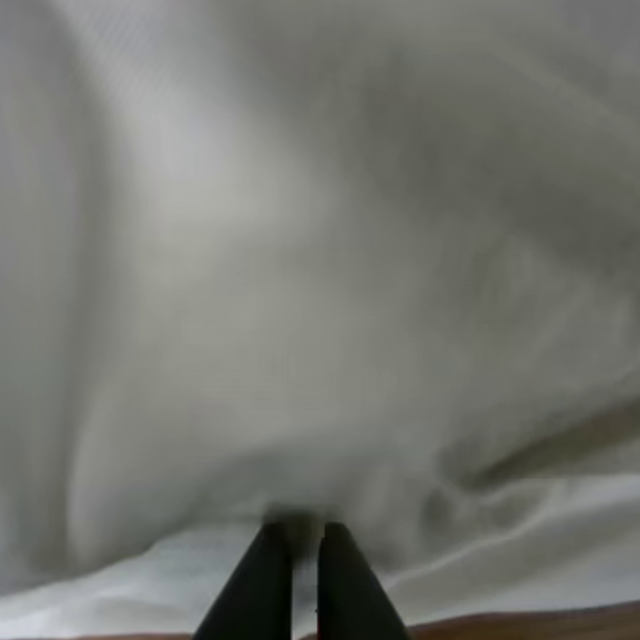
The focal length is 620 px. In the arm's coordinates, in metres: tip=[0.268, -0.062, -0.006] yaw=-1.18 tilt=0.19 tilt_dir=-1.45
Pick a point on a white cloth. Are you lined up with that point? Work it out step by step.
White cloth: pixel (181, 259)
Going straight down, the gripper lands at: (297, 519)
Error right in the image ≈ -0.015 m
Error up in the image ≈ 0.046 m
Image right, in the arm's axes = (cos(yaw), sin(yaw)) = (cos(-1.18), sin(-1.18)) = (0.381, -0.925)
Image up, in the arm's axes = (-sin(yaw), cos(yaw)) = (0.925, 0.381)
Move = error right × image right + error up × image up = -0.015 × (0.381, -0.925) + 0.046 × (0.925, 0.381) = (0.037, 0.031) m
Target = tip + move = (0.268, -0.062) + (0.037, 0.031) = (0.305, -0.031) m
Distance to move = √(0.037² + 0.031²) = 0.048 m
Lined up (within 0.02 m)? 0.048 ≥ 0.02, so no
